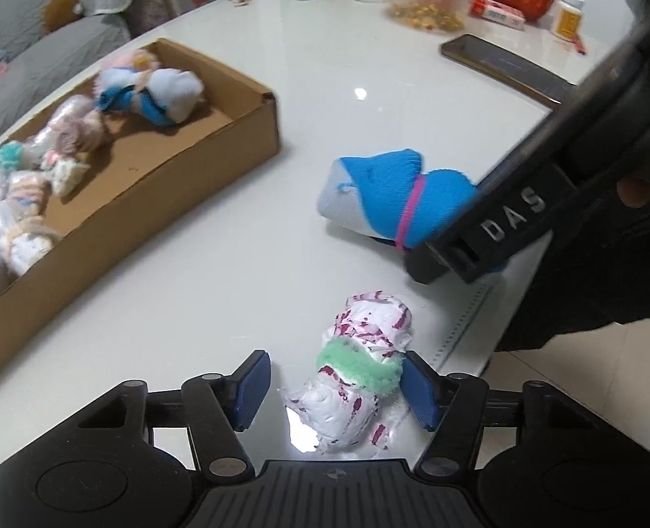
Estimate depth: the spot at pixel (378, 447). (Unit: centimetres) Round it. The spot at pixel (378, 447) sits about 13 centimetres away.
Is the spot at pixel (578, 11) nearer to the camera than the spot at pixel (101, 75), or the other way round? Should be the spot at pixel (101, 75).
What's the camera depth reading for the spot at pixel (221, 70), in centimetres? Round it. Roughly 22 centimetres from the viewpoint.
Work out how far the spot at pixel (314, 398) is from the camera's viewpoint. (Unit: centimetres) Round it. The spot at pixel (314, 398) sits about 12 centimetres away.
the camera and the spot at pixel (408, 412) more than 11 centimetres apart? Yep.
